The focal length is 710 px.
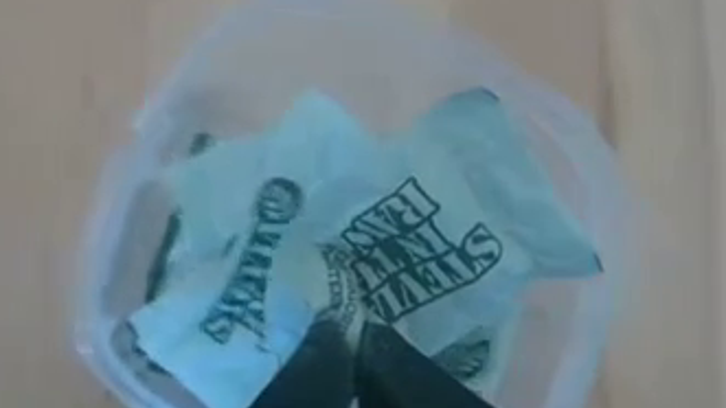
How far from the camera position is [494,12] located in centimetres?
21.5

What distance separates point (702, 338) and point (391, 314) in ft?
0.40

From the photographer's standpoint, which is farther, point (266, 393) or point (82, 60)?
point (82, 60)

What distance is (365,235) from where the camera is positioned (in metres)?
0.12

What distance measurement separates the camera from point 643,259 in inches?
7.98

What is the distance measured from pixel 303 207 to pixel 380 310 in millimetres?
22

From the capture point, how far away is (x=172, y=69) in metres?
0.18

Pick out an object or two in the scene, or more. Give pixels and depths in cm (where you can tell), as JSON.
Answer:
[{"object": "pale green packet", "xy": [435, 242], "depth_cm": 11.8}, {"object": "tub", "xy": [237, 281]}]

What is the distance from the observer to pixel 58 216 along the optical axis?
156 millimetres

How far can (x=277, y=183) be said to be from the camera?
123 mm

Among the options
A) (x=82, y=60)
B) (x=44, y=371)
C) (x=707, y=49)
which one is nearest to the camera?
(x=44, y=371)

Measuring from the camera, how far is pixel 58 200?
0.517 ft

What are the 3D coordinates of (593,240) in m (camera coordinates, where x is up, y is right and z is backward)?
(-0.010, 0.061, -0.200)

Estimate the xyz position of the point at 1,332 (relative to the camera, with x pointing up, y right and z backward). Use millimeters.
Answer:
(-28, -78, -144)

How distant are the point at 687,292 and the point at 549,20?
0.09 meters

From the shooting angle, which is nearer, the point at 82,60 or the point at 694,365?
the point at 82,60

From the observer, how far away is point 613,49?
0.22 m

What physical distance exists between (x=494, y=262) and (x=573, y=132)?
101 mm
